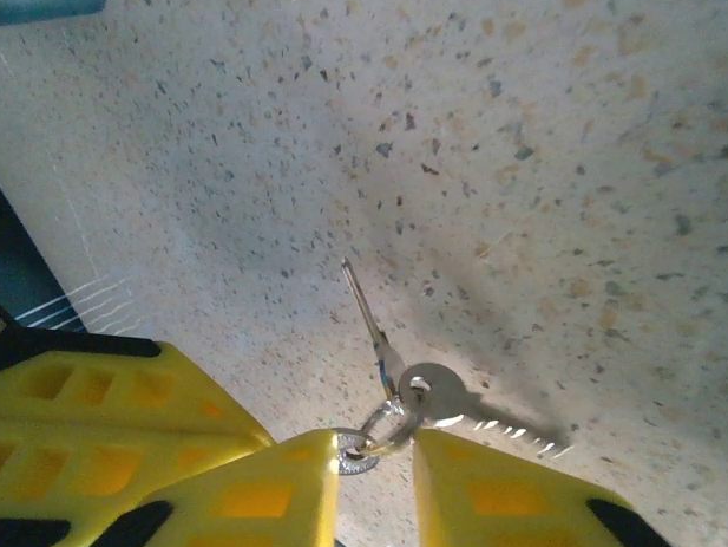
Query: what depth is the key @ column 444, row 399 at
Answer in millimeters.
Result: about 114 millimeters
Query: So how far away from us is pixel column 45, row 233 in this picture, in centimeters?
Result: about 47.2 centimeters
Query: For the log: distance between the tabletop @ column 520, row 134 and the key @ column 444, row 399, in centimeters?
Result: about 6.7 centimeters
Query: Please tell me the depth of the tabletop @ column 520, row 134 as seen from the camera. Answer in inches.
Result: about 3.0 inches
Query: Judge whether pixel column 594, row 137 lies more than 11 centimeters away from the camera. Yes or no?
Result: no
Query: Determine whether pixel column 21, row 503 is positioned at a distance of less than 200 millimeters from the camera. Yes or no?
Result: yes
